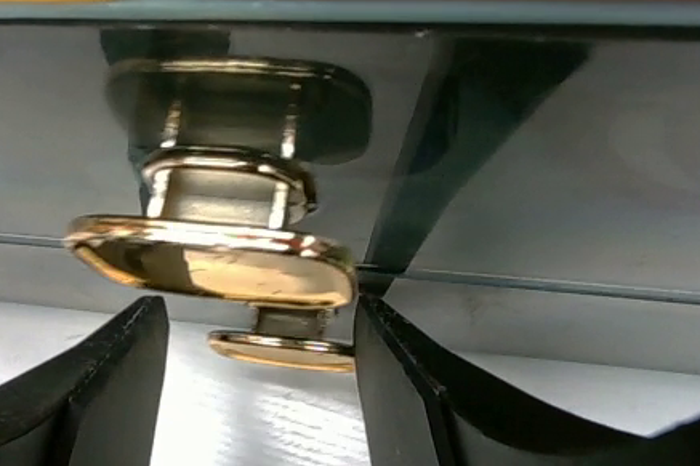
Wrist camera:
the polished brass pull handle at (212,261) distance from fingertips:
0.065 m
